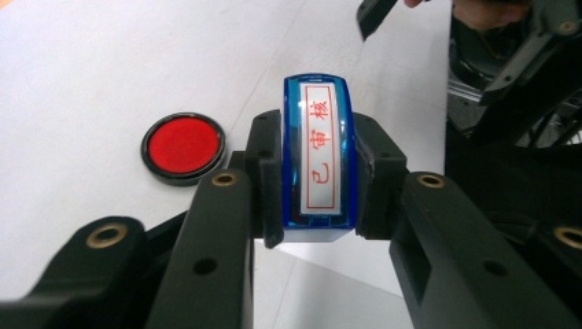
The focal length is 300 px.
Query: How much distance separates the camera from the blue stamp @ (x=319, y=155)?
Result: Approximately 9.6 cm
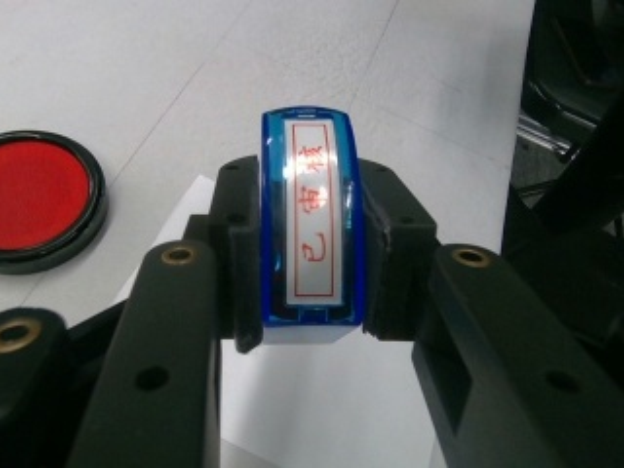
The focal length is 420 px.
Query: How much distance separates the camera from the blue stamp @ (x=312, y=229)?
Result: Approximately 9.5 cm
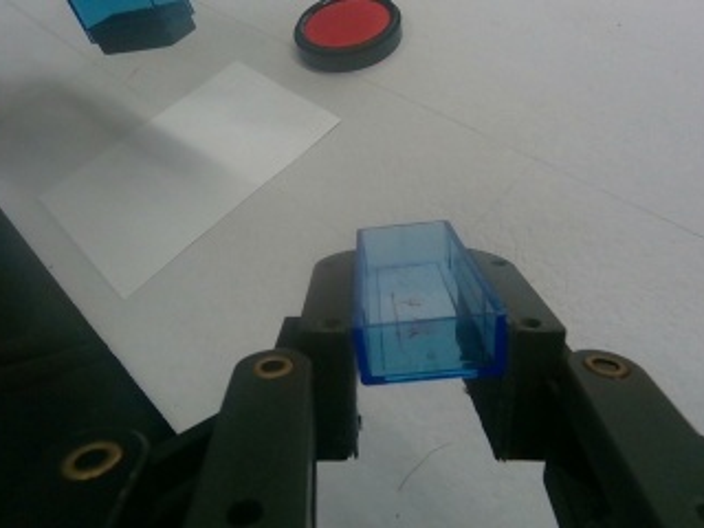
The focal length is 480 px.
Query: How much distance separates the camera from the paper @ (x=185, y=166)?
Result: Approximately 27.3 cm
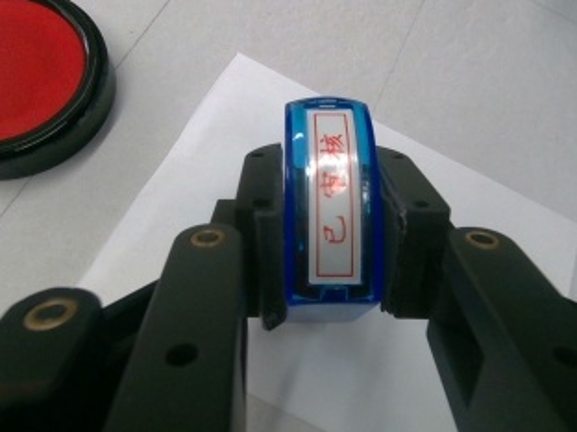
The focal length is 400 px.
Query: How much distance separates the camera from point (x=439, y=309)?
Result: Approximately 8.3 cm
